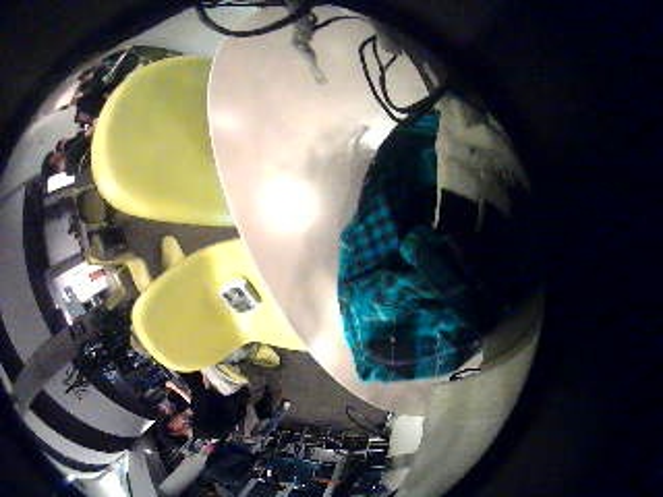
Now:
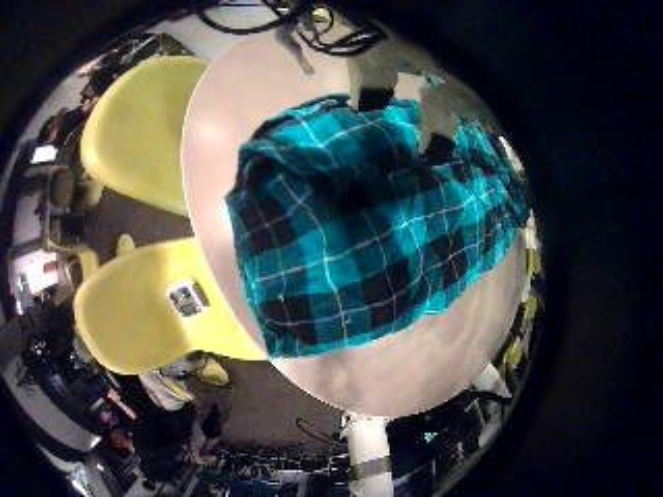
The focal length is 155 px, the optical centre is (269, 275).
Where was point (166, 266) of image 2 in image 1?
[217, 268]
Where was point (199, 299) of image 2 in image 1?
[252, 296]
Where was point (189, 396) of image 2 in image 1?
[243, 380]
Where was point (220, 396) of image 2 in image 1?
[271, 377]
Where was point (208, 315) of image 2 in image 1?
[261, 310]
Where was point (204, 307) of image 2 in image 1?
[257, 303]
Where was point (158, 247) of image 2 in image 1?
[207, 251]
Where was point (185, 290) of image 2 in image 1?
[237, 290]
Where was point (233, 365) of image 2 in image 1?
[283, 349]
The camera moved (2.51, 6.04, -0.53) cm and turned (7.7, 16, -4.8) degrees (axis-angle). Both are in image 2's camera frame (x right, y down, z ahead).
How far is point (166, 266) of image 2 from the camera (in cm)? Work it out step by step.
In image 1: (217, 268)
Lens distortion: too large to triangulate
Estimated depth ≈ 53.8 cm
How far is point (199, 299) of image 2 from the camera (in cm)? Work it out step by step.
In image 1: (252, 296)
Lens distortion: small
Corrected for the turn = (252, 296) rotated by (-7.7, -16, 4.8) degrees = (201, 317)
Disparity in y = 317 - 299 = 18 px
Pixels from centre = 317 - 275 = 42 px
Depth = (focal length * move down - pixels from centre * move ahead) / disparity = (155 * 6.04 - 42 * (-0.53)) / 18 = (936.2 - (-22.26)) / 18 = 958.46 / 18 = 53.2 cm
